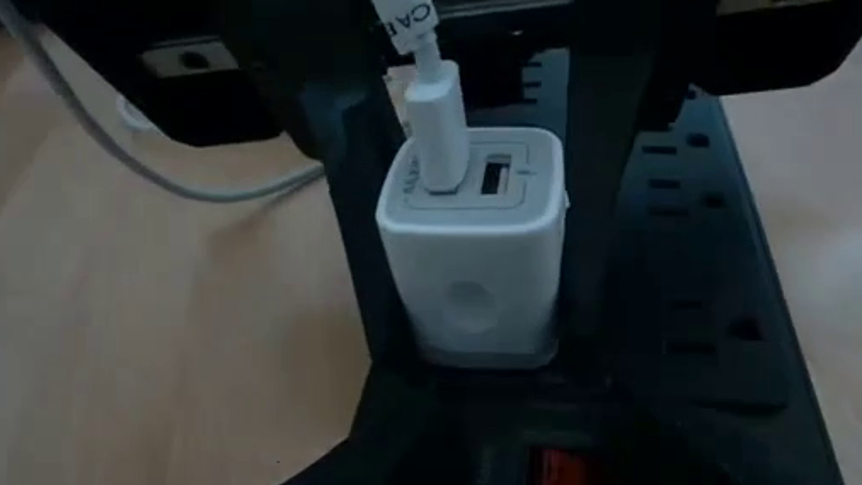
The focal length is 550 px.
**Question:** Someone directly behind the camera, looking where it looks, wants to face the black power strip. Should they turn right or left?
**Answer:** right

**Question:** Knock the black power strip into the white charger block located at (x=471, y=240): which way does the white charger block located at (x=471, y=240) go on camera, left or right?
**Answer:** left

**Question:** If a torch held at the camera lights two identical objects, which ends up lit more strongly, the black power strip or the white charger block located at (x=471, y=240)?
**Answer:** the white charger block

